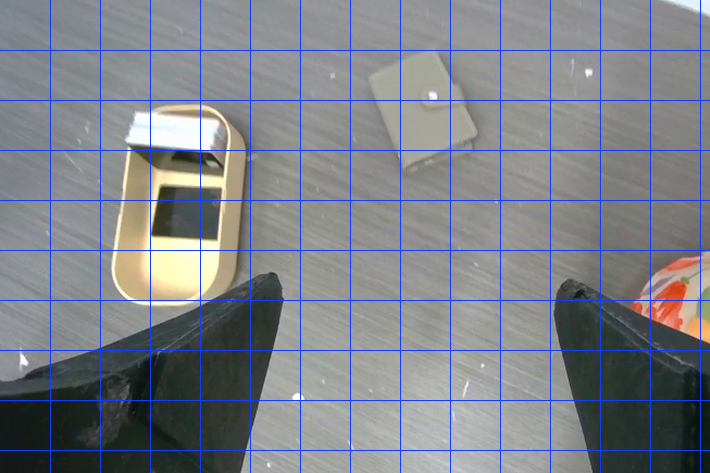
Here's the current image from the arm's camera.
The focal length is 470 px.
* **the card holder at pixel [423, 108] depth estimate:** 459 millimetres
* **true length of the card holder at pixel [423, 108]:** 114 millimetres
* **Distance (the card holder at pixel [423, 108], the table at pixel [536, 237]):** 165 millimetres
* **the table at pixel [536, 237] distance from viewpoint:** 440 millimetres
